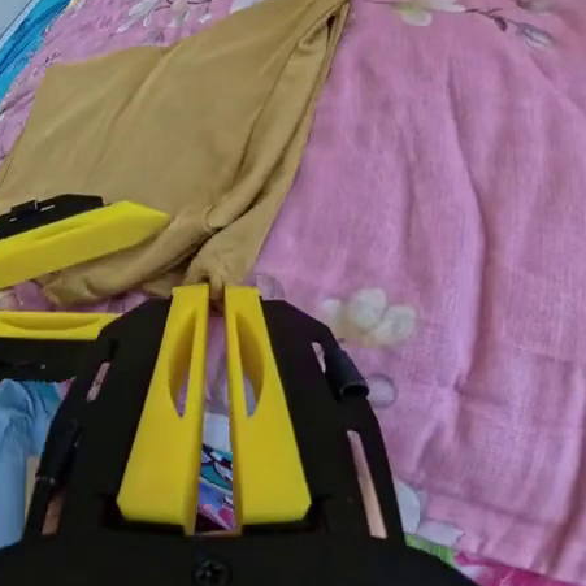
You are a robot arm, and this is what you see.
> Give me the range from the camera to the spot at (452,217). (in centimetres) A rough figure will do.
16cm.
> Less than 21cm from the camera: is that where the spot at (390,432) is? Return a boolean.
True
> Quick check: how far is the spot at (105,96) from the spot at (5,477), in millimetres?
447mm.
